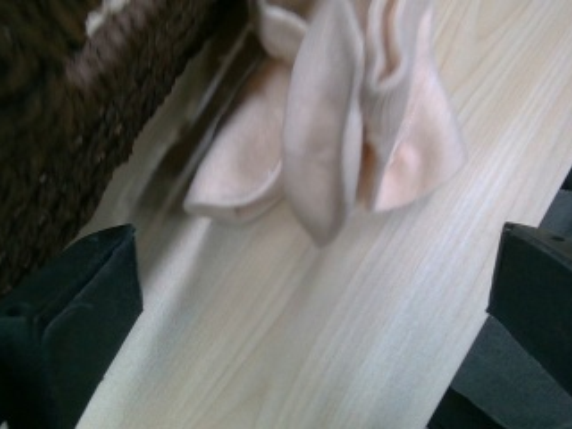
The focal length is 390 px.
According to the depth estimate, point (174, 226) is 0.155 m from the camera.
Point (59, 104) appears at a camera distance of 0.080 m.
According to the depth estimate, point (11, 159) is 0.074 m from the camera.
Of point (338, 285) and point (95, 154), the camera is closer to point (95, 154).
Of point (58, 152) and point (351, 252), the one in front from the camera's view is point (58, 152).
